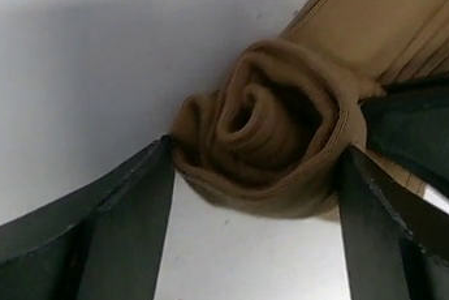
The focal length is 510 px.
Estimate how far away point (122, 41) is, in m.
0.138
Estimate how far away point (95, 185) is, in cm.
10.6
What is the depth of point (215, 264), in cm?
19.3
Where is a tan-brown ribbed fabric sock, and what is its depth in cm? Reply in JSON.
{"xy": [260, 142], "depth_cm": 14.1}
